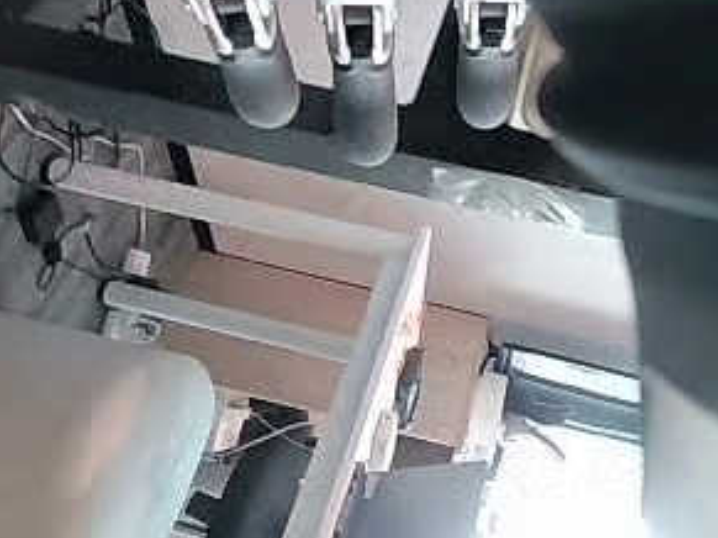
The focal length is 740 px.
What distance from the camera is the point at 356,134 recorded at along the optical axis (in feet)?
0.499

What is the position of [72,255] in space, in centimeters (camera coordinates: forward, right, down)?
(139.7, -50.8, -2.7)

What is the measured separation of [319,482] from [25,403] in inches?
14.28

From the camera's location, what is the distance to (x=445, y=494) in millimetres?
1058

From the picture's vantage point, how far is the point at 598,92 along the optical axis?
2.55 inches

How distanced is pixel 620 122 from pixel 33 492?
36.69 inches

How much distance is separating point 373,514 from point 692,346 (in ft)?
3.455

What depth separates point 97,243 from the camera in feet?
4.815

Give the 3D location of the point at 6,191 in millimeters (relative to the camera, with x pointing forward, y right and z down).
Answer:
(1188, -531, -121)

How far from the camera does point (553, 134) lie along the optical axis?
7.0 centimetres

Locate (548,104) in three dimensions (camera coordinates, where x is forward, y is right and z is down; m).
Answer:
(0.070, 0.019, -0.016)

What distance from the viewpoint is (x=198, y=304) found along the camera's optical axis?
149.2cm

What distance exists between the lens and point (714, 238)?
0.208ft

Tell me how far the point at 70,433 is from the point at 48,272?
21.06 inches

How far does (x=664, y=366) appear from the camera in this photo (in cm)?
7.5

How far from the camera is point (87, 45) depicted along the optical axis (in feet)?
0.847
